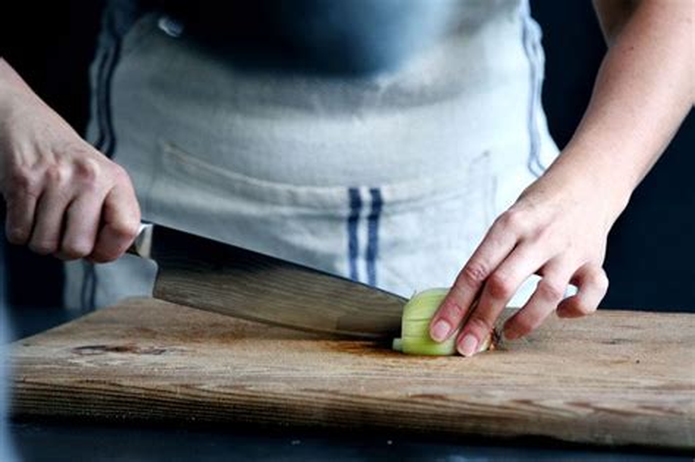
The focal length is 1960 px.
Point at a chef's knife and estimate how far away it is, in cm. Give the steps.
Pixel: (264, 286)
Endpoints: (129, 251), (399, 324)
Size in the image = √((399 − 129)² + (324 − 251)²) = 280 px
Real size ≈ 19.0 cm
Depth = focal length × real size / size in the image = 1960 × 19.0 / 280 = 133.0 cm
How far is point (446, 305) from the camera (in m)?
1.273
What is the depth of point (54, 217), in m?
1.306
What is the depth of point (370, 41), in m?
1.507
